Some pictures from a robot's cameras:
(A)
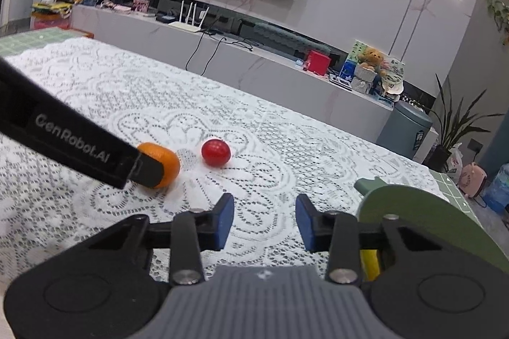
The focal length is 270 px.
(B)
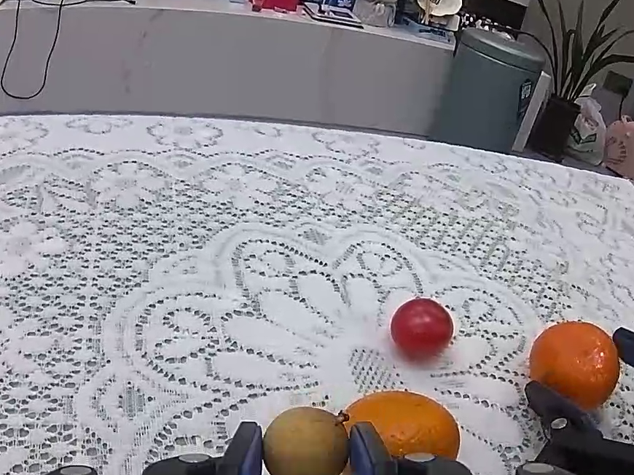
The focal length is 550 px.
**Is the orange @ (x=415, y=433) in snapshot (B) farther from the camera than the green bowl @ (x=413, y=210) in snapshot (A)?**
no

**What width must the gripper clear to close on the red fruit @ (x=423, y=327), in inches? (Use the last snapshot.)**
1.2 in

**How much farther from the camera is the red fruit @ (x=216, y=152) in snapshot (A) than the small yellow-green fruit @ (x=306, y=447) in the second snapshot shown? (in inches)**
5.6 in

